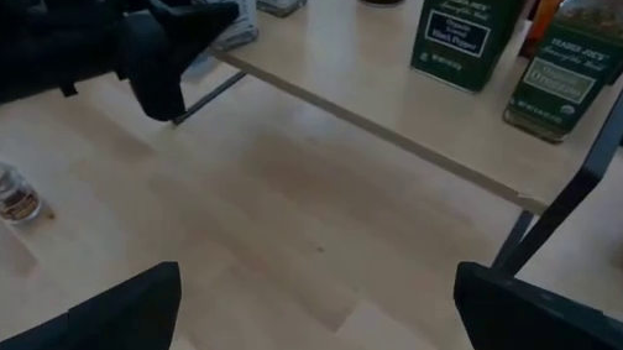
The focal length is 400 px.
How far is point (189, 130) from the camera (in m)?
0.504
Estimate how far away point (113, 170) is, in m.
0.469
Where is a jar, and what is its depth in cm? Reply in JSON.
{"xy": [607, 9], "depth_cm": 20.6}
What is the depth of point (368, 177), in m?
0.447
